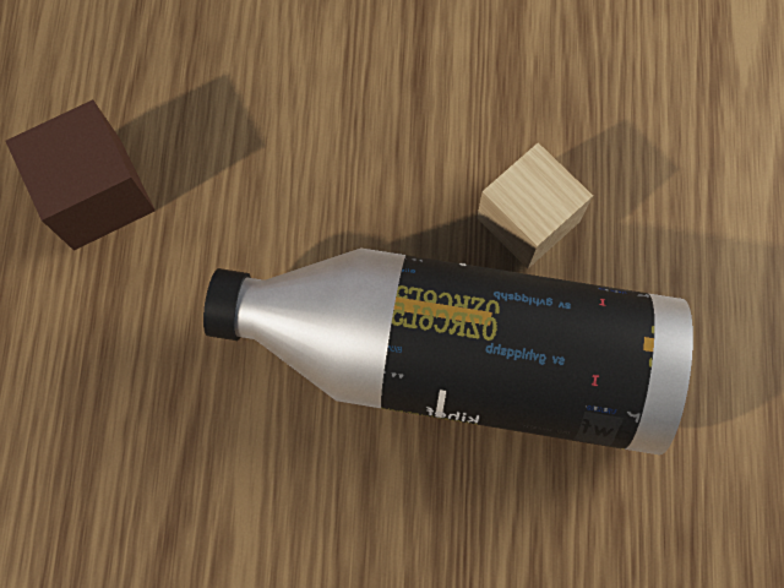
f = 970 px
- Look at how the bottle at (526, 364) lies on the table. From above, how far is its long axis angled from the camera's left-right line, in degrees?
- 10 degrees
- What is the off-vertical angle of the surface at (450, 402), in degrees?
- 29 degrees
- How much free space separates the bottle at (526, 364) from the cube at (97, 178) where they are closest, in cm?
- 5.6 centimeters
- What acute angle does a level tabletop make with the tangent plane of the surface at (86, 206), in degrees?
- 89 degrees
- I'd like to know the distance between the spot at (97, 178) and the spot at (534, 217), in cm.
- 19.4 centimeters
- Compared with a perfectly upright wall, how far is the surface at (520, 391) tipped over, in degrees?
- 49 degrees
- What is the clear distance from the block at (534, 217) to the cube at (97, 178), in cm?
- 15.5 centimeters
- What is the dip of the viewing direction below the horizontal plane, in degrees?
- 75 degrees
